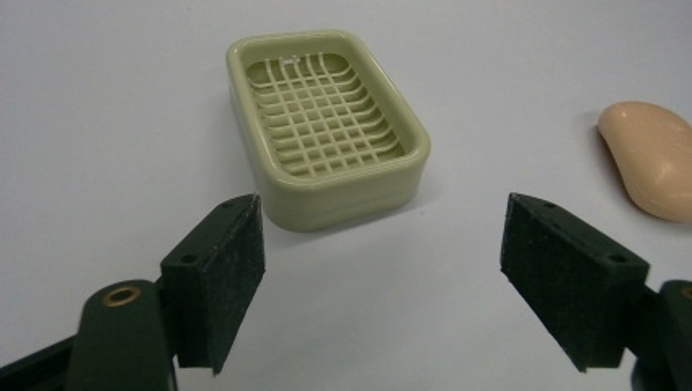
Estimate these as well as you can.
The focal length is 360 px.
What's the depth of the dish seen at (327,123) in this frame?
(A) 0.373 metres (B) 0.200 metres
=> B
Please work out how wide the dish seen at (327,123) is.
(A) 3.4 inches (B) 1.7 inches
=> A
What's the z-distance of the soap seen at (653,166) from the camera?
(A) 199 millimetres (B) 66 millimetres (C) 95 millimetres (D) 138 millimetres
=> A
